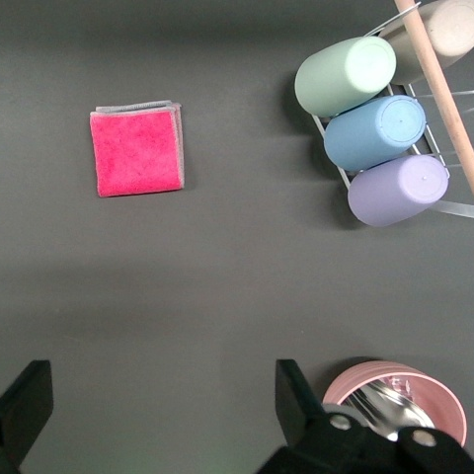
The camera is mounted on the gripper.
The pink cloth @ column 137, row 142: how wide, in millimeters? ~121 mm
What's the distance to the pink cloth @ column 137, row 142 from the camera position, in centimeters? ~52.2 cm
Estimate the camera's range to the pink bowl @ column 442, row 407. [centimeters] ~52.4 cm
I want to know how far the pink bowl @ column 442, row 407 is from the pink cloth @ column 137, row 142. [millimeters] ~558 mm
